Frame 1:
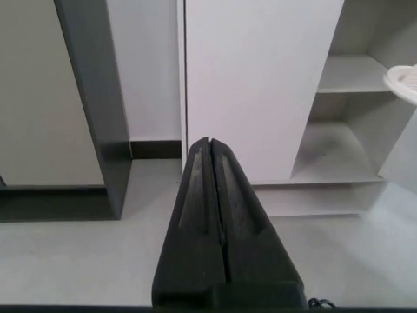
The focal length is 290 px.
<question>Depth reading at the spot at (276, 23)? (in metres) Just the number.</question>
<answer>0.409</answer>
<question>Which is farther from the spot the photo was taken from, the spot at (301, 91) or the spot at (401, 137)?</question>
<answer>spot at (401, 137)</answer>
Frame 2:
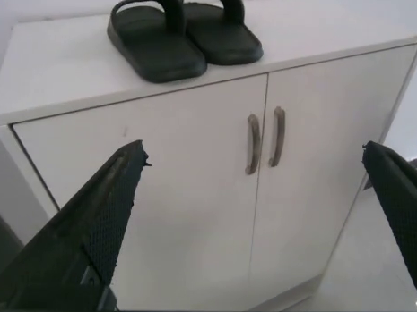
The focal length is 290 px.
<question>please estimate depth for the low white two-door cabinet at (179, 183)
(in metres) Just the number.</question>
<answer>0.318</answer>
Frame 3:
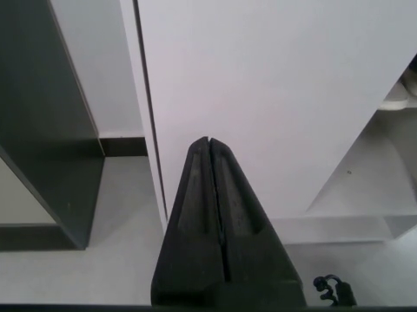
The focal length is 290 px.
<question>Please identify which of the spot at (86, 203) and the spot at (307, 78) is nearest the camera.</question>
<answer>spot at (307, 78)</answer>
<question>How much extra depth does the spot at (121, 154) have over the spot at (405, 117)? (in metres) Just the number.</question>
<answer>0.121</answer>
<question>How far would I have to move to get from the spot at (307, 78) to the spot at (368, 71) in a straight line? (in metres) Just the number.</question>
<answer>0.049</answer>
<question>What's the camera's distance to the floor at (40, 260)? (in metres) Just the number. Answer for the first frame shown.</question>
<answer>0.585</answer>
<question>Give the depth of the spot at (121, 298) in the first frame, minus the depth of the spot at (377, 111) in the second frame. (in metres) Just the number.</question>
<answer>0.163</answer>
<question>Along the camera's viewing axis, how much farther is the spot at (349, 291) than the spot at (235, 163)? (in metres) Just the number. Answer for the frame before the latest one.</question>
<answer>0.449</answer>
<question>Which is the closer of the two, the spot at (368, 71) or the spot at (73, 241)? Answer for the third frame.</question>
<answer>spot at (368, 71)</answer>
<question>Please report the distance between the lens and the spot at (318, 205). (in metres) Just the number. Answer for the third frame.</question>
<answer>0.466</answer>
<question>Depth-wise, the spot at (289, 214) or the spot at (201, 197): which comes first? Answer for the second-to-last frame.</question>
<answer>spot at (201, 197)</answer>
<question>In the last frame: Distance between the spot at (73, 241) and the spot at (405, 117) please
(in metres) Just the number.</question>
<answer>0.611</answer>
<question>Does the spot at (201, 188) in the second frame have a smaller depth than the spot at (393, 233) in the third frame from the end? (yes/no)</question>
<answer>Yes.</answer>
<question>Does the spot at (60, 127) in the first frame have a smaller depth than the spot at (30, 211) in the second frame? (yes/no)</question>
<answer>Yes.</answer>
